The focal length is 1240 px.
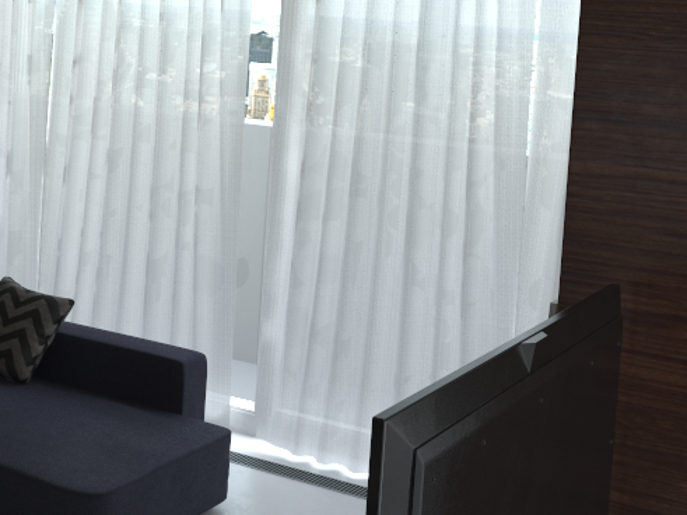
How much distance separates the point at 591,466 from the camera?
8.68ft

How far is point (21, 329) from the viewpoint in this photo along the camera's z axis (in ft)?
16.5

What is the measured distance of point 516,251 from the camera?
189 inches

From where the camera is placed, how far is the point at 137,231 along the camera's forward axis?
569 centimetres

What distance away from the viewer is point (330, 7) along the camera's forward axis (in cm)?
501

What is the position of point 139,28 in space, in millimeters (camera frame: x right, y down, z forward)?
(-938, -1044, 5568)

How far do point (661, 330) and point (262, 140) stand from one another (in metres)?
2.85

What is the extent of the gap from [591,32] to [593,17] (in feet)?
0.12

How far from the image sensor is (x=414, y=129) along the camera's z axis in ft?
16.0

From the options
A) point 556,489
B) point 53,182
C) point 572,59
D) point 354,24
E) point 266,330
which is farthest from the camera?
point 53,182

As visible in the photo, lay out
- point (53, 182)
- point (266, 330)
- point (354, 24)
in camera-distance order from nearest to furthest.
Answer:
point (354, 24) → point (266, 330) → point (53, 182)

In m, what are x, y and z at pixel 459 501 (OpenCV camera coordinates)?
(0.17, 0.36, 1.95)

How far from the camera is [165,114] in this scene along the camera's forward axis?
5.51m

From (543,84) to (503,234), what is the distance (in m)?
0.60

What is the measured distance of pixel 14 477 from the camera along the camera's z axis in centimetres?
418

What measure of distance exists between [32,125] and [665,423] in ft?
12.6

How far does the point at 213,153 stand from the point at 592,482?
3.13 meters

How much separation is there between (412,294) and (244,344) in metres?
0.97

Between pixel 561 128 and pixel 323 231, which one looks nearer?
pixel 561 128

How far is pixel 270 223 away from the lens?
528cm

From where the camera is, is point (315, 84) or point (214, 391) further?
point (214, 391)

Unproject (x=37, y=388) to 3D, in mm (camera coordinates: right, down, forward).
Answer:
(-1208, 510, 4946)

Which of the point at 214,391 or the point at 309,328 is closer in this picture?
the point at 309,328
